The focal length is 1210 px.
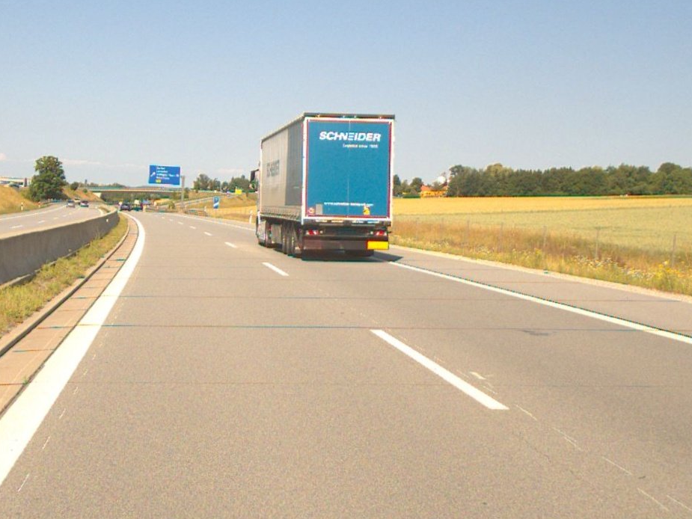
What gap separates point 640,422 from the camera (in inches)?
355

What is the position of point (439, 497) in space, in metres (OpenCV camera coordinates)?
(0.48, 1.20, 6.53)

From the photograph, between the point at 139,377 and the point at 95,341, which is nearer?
the point at 139,377

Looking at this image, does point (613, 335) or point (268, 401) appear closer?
point (268, 401)

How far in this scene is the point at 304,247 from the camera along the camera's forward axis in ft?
115

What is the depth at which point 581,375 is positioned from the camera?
11.5 m

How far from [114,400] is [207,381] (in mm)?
1220

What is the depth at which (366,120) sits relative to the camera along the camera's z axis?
32.7 metres

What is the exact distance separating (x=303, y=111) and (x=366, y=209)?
3058mm

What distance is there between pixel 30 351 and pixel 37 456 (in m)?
5.50

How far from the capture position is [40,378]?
34.4 feet

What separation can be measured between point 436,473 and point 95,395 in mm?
3542

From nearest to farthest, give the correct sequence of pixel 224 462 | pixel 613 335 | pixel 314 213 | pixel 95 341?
pixel 224 462 → pixel 95 341 → pixel 613 335 → pixel 314 213

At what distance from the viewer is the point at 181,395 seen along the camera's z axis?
9.65 m

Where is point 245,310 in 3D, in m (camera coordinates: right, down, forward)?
(-1.45, 0.71, 17.52)

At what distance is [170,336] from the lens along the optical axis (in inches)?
551

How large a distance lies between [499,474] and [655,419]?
7.84 ft

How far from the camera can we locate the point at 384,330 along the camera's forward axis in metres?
15.3

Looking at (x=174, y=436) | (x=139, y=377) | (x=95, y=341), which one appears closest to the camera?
(x=174, y=436)

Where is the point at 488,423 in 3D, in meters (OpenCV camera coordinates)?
(0.99, 1.10, 8.75)

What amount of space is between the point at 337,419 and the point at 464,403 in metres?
1.45

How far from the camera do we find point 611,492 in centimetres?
687

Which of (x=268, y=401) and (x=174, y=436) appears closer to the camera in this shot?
(x=174, y=436)
